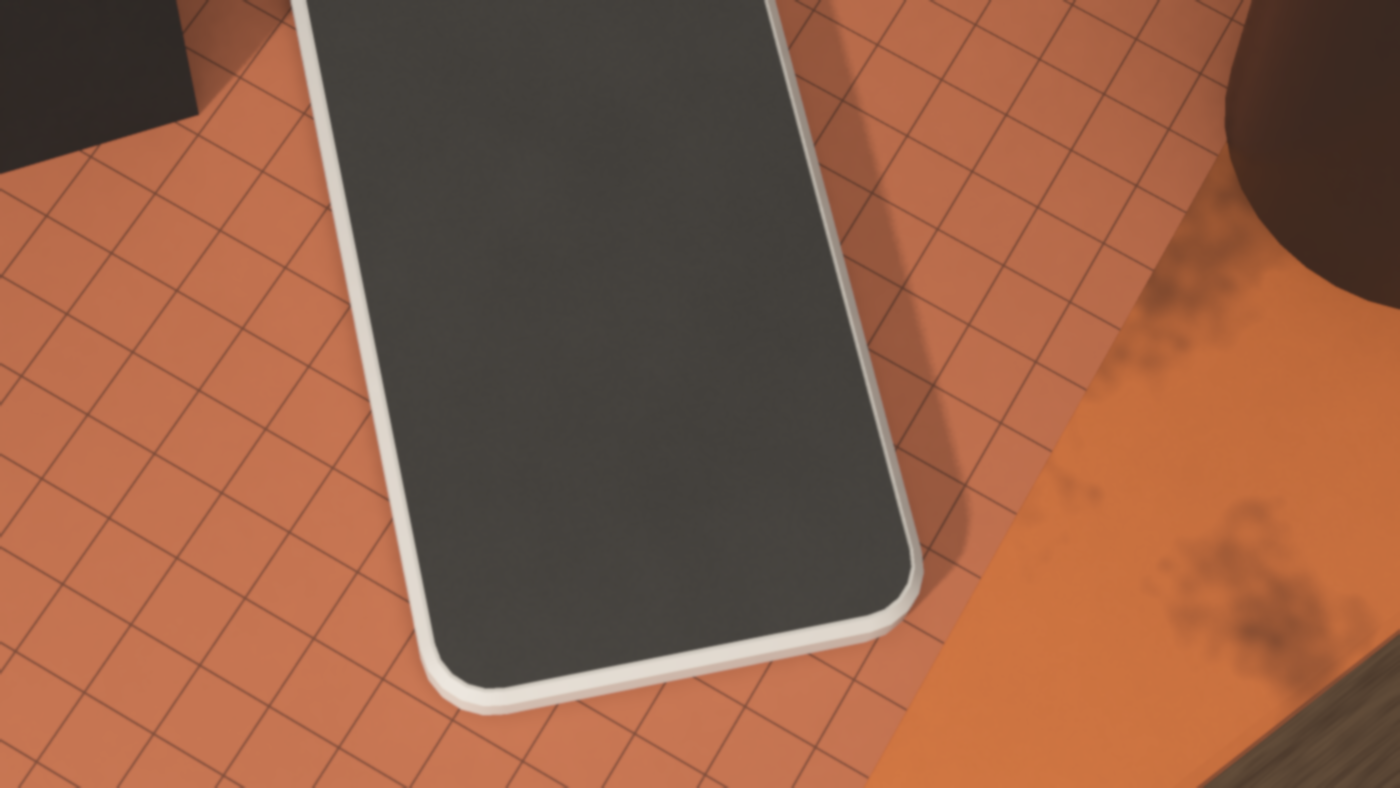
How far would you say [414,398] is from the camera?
1.283ft

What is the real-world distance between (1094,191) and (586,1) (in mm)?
83

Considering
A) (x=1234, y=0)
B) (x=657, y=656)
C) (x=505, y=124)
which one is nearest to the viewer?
(x=657, y=656)

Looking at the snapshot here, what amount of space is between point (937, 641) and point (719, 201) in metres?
0.072

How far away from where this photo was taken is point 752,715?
0.387 m

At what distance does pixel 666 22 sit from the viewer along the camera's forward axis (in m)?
0.416

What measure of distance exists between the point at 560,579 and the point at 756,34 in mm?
92

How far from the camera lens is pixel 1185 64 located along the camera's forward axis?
1.411 feet

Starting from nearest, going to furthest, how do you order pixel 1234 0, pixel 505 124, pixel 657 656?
pixel 657 656, pixel 505 124, pixel 1234 0

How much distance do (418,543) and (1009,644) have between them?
8.6 cm

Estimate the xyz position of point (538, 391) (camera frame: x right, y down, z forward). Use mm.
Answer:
(-23, 0, 393)

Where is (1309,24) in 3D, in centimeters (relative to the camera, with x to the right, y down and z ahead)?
(8.2, -5.0, 36.9)

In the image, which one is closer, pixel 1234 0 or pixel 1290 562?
pixel 1290 562

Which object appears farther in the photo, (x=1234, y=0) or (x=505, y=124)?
(x=1234, y=0)

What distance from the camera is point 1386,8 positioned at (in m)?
0.345

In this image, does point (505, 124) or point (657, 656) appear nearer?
point (657, 656)

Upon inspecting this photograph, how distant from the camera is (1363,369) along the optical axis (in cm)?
41.4

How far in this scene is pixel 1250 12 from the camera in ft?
1.329

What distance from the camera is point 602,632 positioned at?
1.249ft

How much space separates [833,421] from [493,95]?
7.1 cm

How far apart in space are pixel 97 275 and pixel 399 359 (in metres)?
0.048

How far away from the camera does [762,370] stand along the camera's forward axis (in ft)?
1.302

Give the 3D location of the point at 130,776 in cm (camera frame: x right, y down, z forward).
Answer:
(-7.8, 5.3, 37.7)
